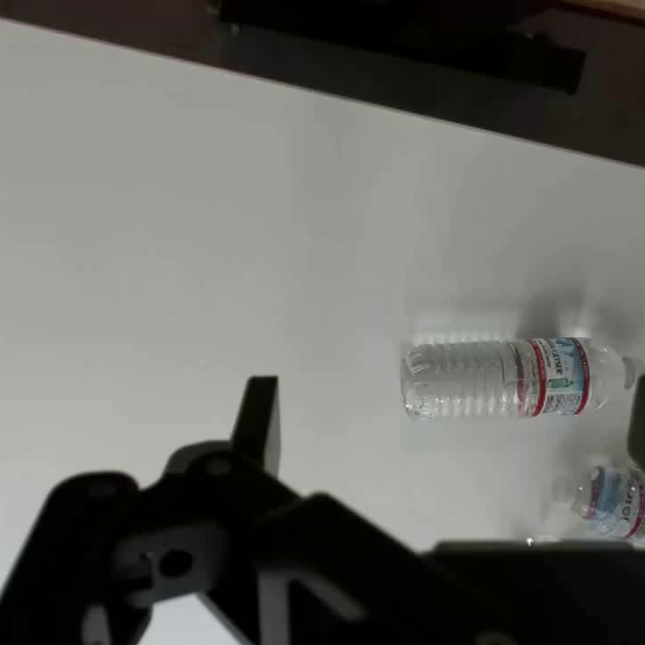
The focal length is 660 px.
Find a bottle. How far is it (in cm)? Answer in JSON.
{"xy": [528, 377], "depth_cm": 51.6}
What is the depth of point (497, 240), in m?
0.542
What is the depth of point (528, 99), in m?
1.347
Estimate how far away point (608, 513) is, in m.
0.557
